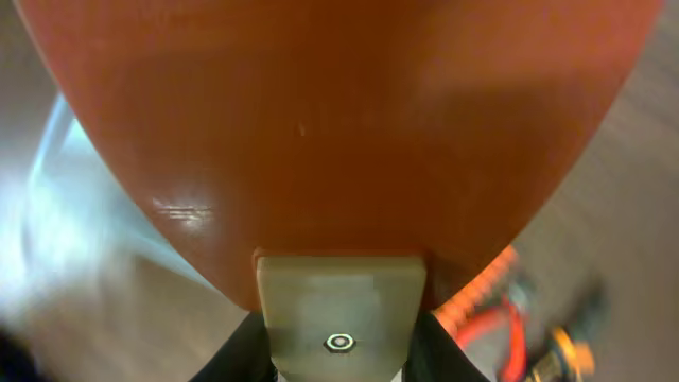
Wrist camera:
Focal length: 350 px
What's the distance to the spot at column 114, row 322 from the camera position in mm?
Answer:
397 mm.
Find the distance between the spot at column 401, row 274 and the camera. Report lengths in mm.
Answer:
66 mm.
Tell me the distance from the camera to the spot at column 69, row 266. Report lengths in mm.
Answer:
408 mm.
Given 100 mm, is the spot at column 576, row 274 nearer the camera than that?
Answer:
No.
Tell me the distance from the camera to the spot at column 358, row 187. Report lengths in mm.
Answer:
65 mm.
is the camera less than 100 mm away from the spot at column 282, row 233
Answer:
Yes.
